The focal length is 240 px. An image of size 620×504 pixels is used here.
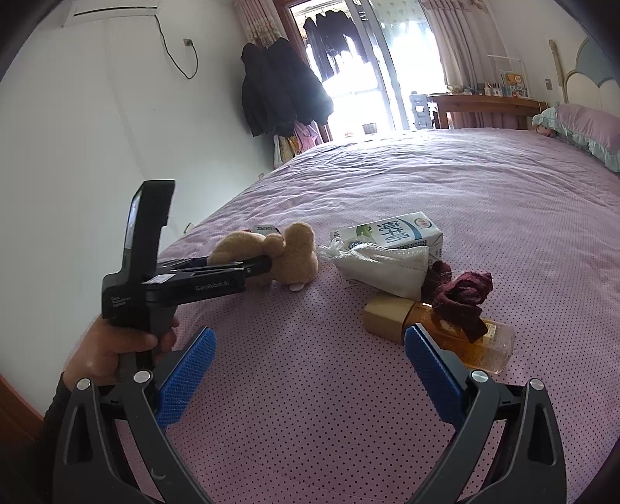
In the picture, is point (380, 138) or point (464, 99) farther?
point (464, 99)

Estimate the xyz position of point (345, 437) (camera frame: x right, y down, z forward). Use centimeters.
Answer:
(2.4, 11.4, 12.2)

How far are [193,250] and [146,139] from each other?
1175 millimetres

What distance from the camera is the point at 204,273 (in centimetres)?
17.6

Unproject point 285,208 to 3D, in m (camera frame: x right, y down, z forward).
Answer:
(-0.049, -0.111, 0.498)

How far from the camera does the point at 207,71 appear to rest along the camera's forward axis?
133.6 centimetres

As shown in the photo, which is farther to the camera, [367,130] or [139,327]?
[367,130]

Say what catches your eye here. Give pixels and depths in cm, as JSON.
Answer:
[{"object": "amber bottle", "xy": [465, 341], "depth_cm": 12.8}]

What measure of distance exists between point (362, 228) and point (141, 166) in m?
1.39

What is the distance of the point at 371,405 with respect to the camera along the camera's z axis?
137 millimetres

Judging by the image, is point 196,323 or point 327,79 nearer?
point 196,323

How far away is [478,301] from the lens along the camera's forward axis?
0.388 feet

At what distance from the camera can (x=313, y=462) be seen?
111 millimetres

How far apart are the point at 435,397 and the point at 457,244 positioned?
223 millimetres

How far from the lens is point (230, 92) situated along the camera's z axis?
5.246 ft

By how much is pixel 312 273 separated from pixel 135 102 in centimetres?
156.0

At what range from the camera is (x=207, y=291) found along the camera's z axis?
0.17m

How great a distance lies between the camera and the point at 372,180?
0.50m
